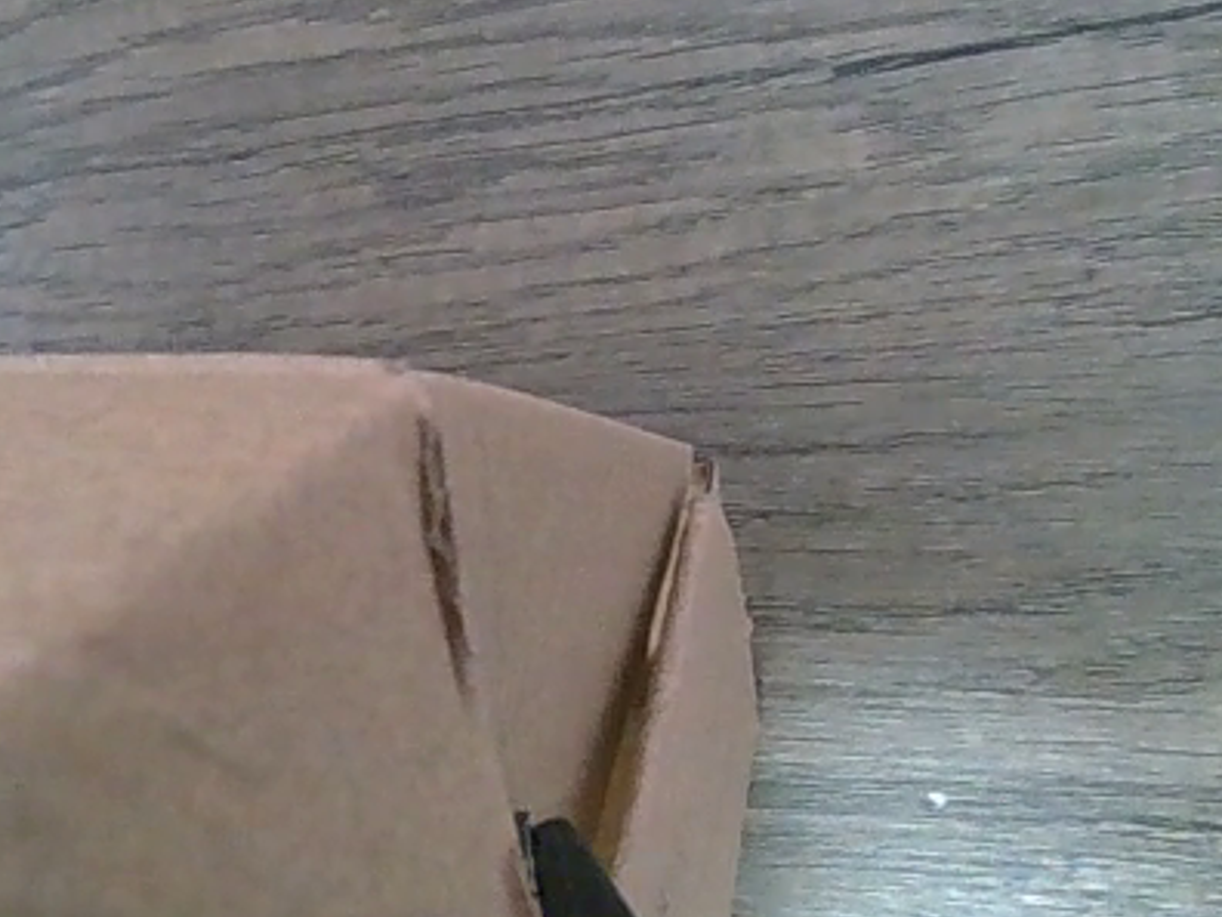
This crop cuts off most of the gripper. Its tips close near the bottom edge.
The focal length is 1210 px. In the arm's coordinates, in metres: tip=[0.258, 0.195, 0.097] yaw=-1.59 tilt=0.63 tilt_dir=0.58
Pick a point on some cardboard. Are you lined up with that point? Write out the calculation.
Cardboard: pixel (13, 757)
Spot straight below the gripper: (707, 736)
Offset right in the image ≈ 0.002 m
Offset up in the image ≈ 0.018 m
Image right, in the arm's axes = (cos(yaw), sin(yaw)) = (cos(-1.59), sin(-1.59)) = (-0.019, -1.000)
Image up, in the arm's axes = (-sin(yaw), cos(yaw)) = (1.000, -0.019)
Move = offset right × image right + offset up × image up = 0.002 × (-0.019, -1.000) + 0.018 × (1.000, -0.019) = (0.018, -0.002) m
Goal = tip + move = (0.258, 0.195) + (0.018, -0.002) = (0.276, 0.193) m
Distance to move = √(0.018² + (-0.002)²) = 0.018 m
Lined up (within 0.02 m)? 0.018 < 0.02, so yes
